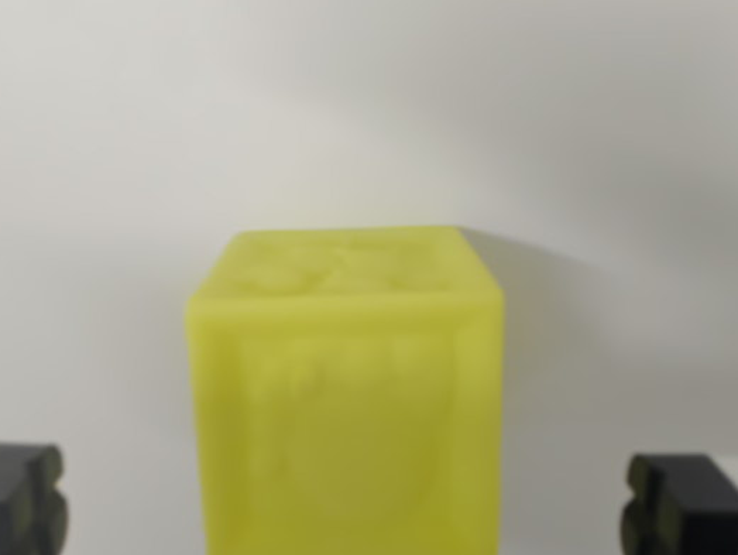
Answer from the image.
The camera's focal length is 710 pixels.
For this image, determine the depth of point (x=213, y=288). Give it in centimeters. Approximately 12.9 cm.
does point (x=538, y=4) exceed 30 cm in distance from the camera No
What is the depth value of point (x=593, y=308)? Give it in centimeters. 17.3 cm or so.
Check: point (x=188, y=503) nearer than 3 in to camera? No
